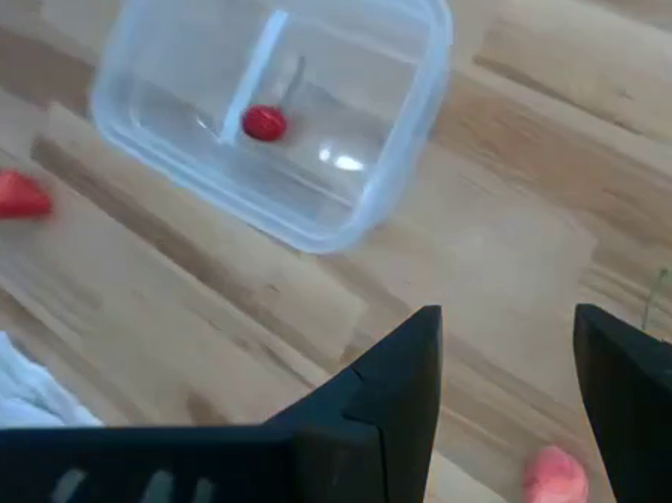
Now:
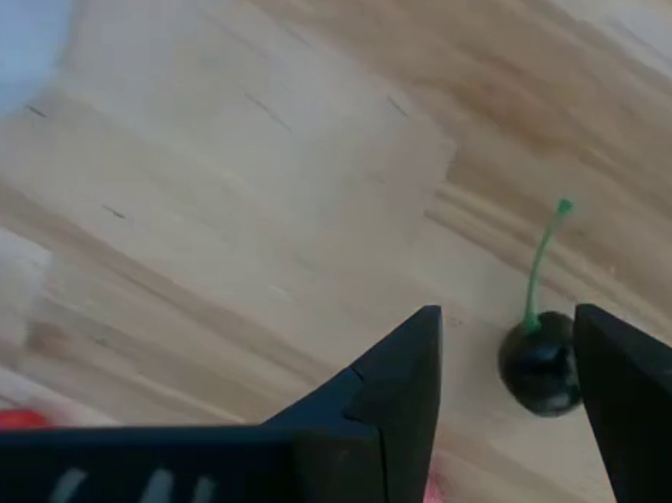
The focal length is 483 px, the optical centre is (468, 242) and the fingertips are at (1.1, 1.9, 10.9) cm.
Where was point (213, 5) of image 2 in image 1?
[475, 175]
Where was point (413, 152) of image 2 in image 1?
[573, 246]
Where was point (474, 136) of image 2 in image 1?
[609, 236]
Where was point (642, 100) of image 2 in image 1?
out of view
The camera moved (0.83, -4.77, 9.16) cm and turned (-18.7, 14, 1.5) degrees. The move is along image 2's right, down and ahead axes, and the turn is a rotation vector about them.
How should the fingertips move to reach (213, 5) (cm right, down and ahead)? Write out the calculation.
Match in image 1: (475, 175)
Lens distortion: small
Corrected for the turn = (475, 175) rotated by (18.7, -14, -1.5) degrees = (344, -4)
Shift in x = 344 - 213 = 131 px
Pixels from centre = 344 - 468 = -124 px
Depth = (focal length * move right - pixels from centre * move ahead) / shift = (483 * 0.83 - (-124) * 9.16) / 131 = (400.89 - (-1135.84)) / 131 = 1536.73 / 131 = 11.7 cm
Right of the camera = (x - centre x) * depth / focal length = (213 - 468) * 11.7 / 483 = -6.2 cm
Down from the camera = (y - centre y) * depth / focal length = (5 - 242) * 11.7 / 483 = -5.7 cm
Offset = (right, down, depth) - fingertips = (-6.2, -5.7, 11.7) - (1.1, 1.9, 10.9) = (-7.3, -7.6, 0.8) cm
Between the fingers? no
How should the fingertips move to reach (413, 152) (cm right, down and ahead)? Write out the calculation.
Match in image 1: (573, 246)
Lens distortion: small
Corrected for the turn = (573, 246) rotated by (18.7, -14, -1.5) degrees = (453, 83)
Shift in y = 83 - 152 = -69 px
Pixels from centre = 83 - 242 = -159 px
Depth = (focal length * move down - pixels from centre * move ahead) / shift = (483 * (-4.77) - (-159) * 9.16) / (-69) = (-2303.91 - (-1456.44)) / (-69) = -847.47 / (-69) = 12.3 cm
Right of the camera = (x - centre x) * depth / focal length = (413 - 468) * 12.3 / 483 = -1.4 cm
Down from the camera = (y - centre y) * depth / focal length = (152 - 242) * 12.3 / 483 = -2.3 cm
Offset = (right, down, depth) - fingertips = (-1.4, -2.3, 12.3) - (1.1, 1.9, 10.9) = (-2.5, -4.2, 1.4) cm
Between the fingers? no
